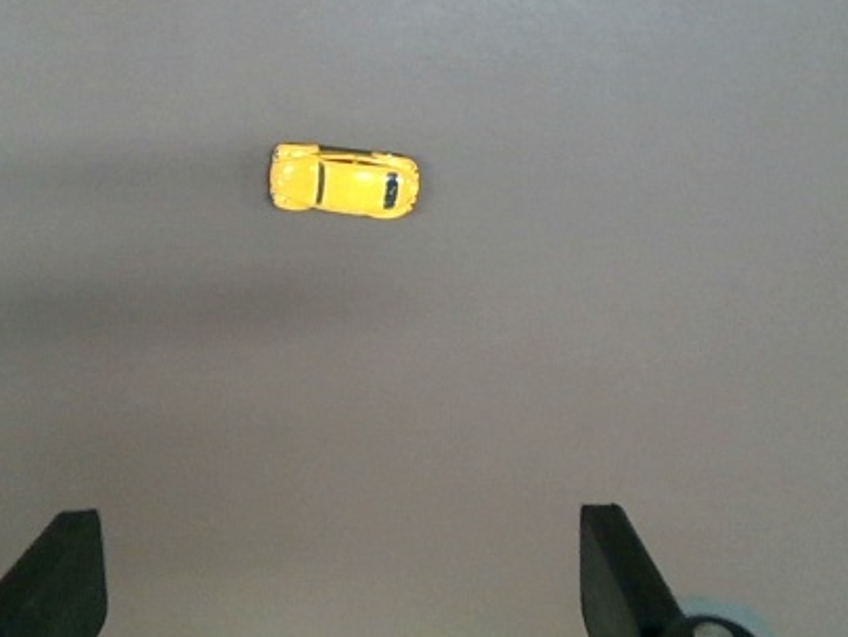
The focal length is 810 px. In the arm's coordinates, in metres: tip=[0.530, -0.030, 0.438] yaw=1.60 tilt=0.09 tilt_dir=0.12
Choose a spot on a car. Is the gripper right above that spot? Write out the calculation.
Car: at (336, 179)
Going straight down, the gripper lands at: (372, 188)
Offset right in the image ~ -0.026 m
Offset up in the image ~ 0.007 m
Image right, in the arm's axes = (cos(yaw), sin(yaw)) = (cos(1.60), sin(1.60)) = (-0.029, 1.000)
Image up, in the arm's axes = (-sin(yaw), cos(yaw)) = (-1.000, -0.029)
Move = offset right * image right + offset up * image up = -0.026 * (-0.029, 1.000) + 0.007 * (-1.000, -0.029) = (-0.006, -0.026) m
New position = tip + move = (0.530, -0.030) + (-0.006, -0.026) = (0.524, -0.056) m
Distance to move = sqrt((-0.006)**2 + (-0.026)**2) = 0.027 m
Lined up (within 0.02 m)? 0.027 >= 0.02, so no
